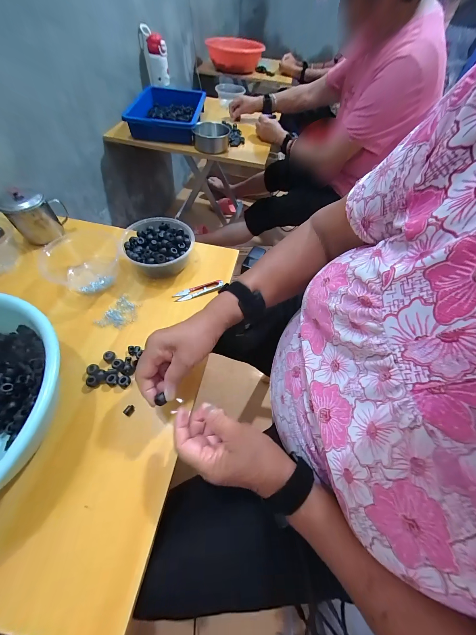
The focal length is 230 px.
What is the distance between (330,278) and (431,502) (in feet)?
0.62

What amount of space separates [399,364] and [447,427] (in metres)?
0.04

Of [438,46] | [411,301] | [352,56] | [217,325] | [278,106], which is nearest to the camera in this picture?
[411,301]

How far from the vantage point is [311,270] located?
0.33m

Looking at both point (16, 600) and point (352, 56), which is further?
point (352, 56)

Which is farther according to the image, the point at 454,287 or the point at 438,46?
the point at 438,46

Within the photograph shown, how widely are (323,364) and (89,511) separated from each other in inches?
12.88

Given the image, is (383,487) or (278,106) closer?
(383,487)

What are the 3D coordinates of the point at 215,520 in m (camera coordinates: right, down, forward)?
(-0.032, 0.287, 0.328)

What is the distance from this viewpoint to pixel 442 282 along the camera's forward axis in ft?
0.50

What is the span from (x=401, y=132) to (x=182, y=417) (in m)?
0.99

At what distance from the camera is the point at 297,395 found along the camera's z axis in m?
0.30

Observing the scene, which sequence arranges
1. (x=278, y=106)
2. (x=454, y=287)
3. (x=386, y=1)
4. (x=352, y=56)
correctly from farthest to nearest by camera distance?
1. (x=278, y=106)
2. (x=352, y=56)
3. (x=386, y=1)
4. (x=454, y=287)

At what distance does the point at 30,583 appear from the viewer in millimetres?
242

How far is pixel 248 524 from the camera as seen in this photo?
1.061 feet

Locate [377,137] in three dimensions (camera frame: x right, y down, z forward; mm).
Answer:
(431, -555, 714)

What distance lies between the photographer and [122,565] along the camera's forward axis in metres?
0.25

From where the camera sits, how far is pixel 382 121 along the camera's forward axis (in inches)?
26.87

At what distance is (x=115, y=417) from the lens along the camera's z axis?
33.8 centimetres

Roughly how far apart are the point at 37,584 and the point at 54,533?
3.9cm

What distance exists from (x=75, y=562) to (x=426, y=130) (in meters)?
0.54

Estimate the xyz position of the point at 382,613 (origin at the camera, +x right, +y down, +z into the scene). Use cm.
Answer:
(11.3, 23.2, 18.2)

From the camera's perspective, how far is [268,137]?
0.94 meters
